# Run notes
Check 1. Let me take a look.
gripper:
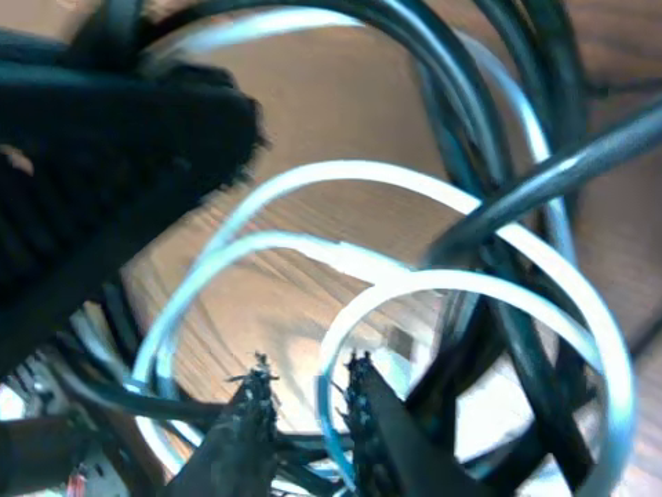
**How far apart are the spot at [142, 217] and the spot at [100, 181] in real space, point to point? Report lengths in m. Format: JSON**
{"result_m": 0.010}

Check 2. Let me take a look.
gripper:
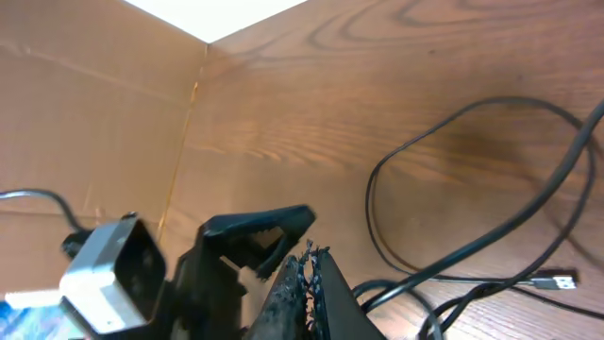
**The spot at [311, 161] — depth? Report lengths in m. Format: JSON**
{"result_m": 0.541}

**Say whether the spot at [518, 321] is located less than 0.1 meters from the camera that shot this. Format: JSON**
{"result": false}

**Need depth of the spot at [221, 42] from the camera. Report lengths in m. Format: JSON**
{"result_m": 0.916}

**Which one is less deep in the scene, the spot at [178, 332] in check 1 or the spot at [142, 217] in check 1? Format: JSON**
{"result": "spot at [142, 217] in check 1"}

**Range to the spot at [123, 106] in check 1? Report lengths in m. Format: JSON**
{"result_m": 0.071}

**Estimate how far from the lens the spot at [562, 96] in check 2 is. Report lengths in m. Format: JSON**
{"result_m": 0.303}

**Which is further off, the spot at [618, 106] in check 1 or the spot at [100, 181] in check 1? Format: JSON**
{"result": "spot at [618, 106] in check 1"}

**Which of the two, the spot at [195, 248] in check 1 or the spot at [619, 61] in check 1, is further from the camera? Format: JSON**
{"result": "spot at [195, 248] in check 1"}

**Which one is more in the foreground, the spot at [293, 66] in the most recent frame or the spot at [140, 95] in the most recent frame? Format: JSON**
{"result": "spot at [293, 66] in the most recent frame"}

